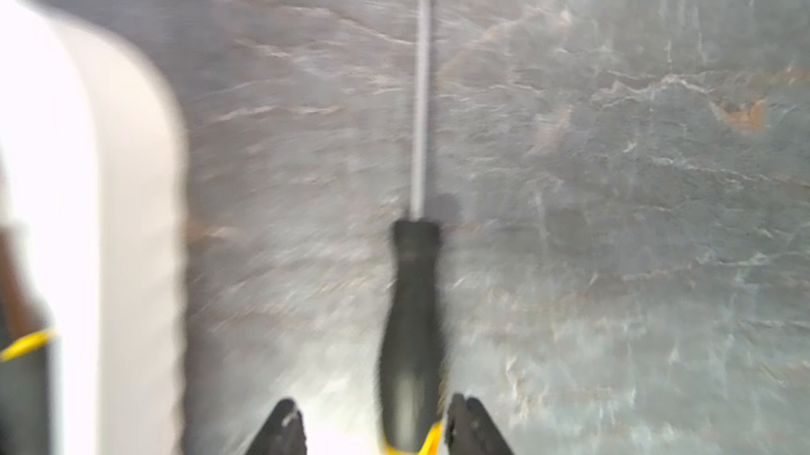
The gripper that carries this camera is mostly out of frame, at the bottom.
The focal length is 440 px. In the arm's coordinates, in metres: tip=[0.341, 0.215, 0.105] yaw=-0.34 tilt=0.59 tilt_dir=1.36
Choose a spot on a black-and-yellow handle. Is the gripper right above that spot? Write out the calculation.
Black-and-yellow handle: pixel (411, 356)
Going straight down, the gripper lands at: (389, 352)
Gap right in the picture ≈ 0.009 m
Gap up in the picture ≈ -0.001 m
Picture right, in the arm's axes = (cos(yaw), sin(yaw)) = (cos(-0.34), sin(-0.34)) = (0.943, -0.333)
Picture up, in the arm's axes = (-sin(yaw), cos(yaw)) = (0.333, 0.943)
Move = gap right * picture right + gap up * picture up = 0.009 * (0.943, -0.333) + (-0.001) * (0.333, 0.943) = (0.008, -0.004) m
New position = tip + move = (0.341, 0.215) + (0.008, -0.004) = (0.349, 0.211) m
Length of the move = sqrt(0.008^2 + (-0.004)^2) = 0.009 m
Lined up (within 0.02 m)? 0.009 < 0.02, so yes
